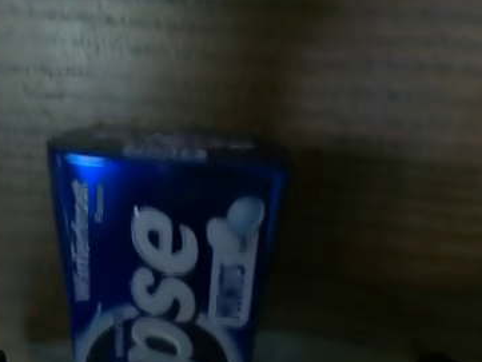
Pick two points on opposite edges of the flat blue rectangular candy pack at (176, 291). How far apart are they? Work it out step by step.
True size ≈ 3.3 cm
Opposite edges: (66, 291), (261, 291)
Size in the image = 261 − 66 = 195 px
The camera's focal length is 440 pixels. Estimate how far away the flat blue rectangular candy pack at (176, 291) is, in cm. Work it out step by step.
Depth = focal length × true size ÷ size in the image = 440 × 3.3 ÷ 195 = 7.4 cm
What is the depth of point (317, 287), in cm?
9.6
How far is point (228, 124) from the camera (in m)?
0.09
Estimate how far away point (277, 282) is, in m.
0.10
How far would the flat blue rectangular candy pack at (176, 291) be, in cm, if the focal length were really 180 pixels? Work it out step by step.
Depth = focal length × true size ÷ size in the image = 180 × 3.3 ÷ 195 = 3.0 cm
